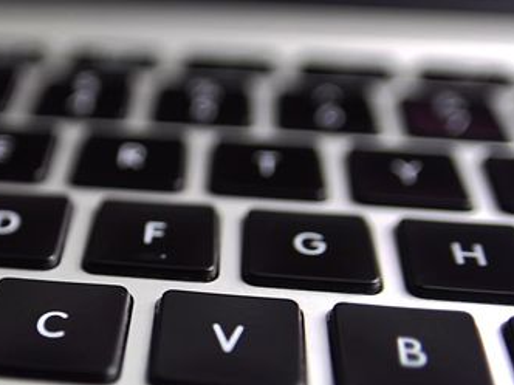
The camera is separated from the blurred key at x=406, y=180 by 17 cm.
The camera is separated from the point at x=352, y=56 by 20 cm.
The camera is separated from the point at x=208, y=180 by 17 cm.
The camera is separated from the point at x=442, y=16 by 20 cm.
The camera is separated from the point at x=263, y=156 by 17 cm.
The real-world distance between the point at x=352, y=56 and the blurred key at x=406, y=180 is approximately 4 cm.
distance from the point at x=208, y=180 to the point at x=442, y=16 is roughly 5 cm
